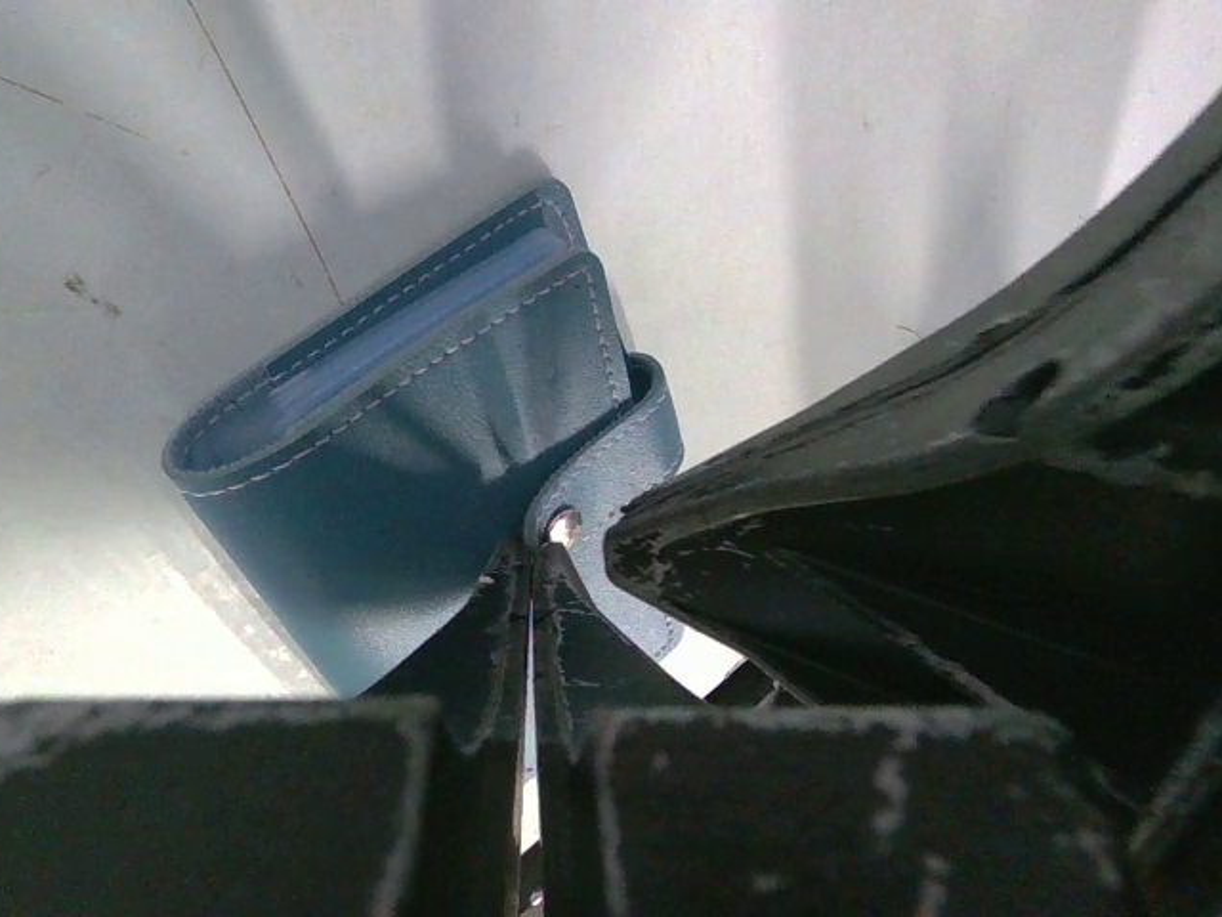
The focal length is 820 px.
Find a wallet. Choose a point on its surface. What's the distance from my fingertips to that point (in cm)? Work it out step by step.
Where the fingertips would meet: pixel (533, 565), depth: about 14.9 cm
Wallet: pixel (461, 415), depth: about 12.6 cm
Forward = object depth - fingertip depth = 12.6 - 14.9 = -2.3 cm
Right of the fingertips: about -1.1 cm
Down from the fingertips: about -2.6 cm
Distance = sqrt(forward^2 + right^2 + down^2) = sqrt((-2.3)^2 + (-1.1)^2 + (-2.6)^2) = 3.6 cm
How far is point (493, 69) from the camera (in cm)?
12.5
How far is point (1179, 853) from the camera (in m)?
0.08
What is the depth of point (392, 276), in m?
0.13
